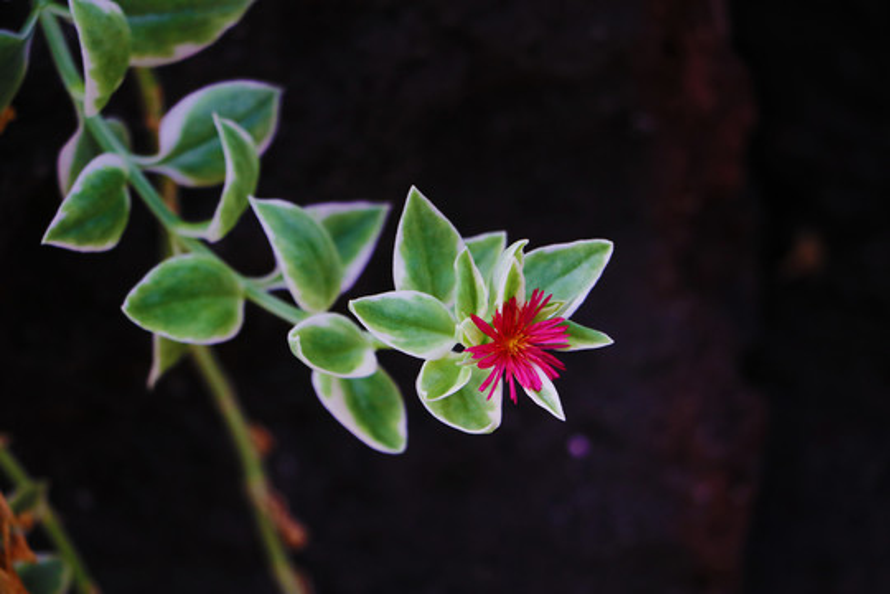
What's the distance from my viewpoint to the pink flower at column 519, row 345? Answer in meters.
Approximately 0.197 m

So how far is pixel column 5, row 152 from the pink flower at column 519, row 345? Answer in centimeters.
Approximately 11.4 cm

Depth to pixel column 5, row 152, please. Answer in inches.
Approximately 10.3 in

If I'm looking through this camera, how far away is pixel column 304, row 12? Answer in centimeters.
Approximately 29.1 cm

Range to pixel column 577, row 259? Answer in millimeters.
Approximately 207 mm

